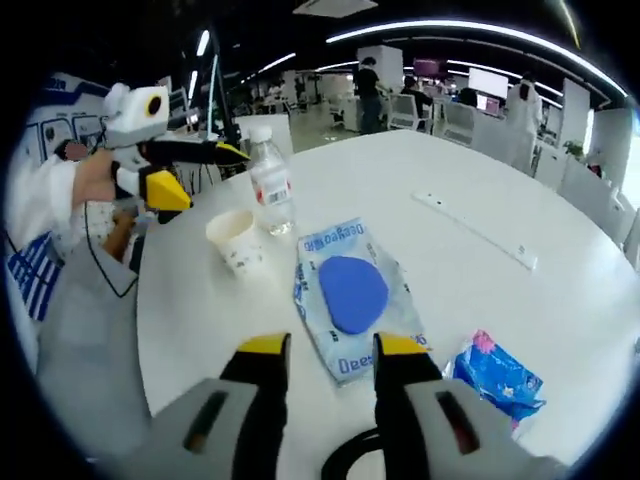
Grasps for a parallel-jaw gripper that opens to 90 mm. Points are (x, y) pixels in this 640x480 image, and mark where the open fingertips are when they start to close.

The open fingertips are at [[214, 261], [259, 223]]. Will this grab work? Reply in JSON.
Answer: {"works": true}

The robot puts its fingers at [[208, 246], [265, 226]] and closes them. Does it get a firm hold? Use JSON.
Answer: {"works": true}

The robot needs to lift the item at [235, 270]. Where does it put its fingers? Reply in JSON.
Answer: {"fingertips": [[208, 255], [265, 226]]}

